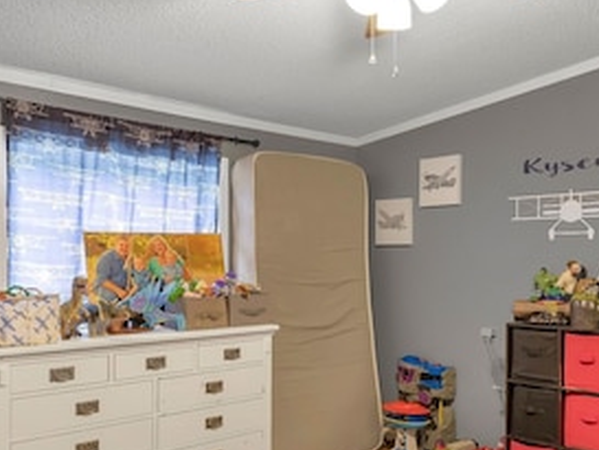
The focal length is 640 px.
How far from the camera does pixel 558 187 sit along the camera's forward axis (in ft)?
11.4

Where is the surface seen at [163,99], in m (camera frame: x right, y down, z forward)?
(-0.72, -0.66, 3.73)

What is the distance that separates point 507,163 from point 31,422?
9.28ft

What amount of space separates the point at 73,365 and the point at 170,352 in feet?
1.54

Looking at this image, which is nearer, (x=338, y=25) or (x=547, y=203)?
(x=338, y=25)

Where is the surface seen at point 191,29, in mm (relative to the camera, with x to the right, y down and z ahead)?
(-432, -795, 2877)

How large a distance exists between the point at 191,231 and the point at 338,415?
1.43 metres

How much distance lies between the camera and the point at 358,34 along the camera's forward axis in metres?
2.98

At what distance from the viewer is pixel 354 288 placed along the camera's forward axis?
4212 mm

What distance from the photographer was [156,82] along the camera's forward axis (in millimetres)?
3461

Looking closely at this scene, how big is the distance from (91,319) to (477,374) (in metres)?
2.24

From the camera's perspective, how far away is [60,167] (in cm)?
338

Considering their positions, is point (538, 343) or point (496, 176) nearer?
point (538, 343)

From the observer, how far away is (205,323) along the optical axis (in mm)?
3318

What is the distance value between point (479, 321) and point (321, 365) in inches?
40.1

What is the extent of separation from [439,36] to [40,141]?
1.97m

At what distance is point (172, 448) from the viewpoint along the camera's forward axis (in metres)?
3.08

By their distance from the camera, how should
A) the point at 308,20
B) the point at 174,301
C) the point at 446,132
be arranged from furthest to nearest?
the point at 446,132 > the point at 174,301 > the point at 308,20

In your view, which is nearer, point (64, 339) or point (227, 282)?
point (64, 339)

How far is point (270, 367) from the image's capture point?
3544mm

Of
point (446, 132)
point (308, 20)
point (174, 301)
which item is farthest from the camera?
point (446, 132)

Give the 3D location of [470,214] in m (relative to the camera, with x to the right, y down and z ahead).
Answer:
(1.07, -0.06, 3.90)

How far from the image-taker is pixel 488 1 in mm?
2675
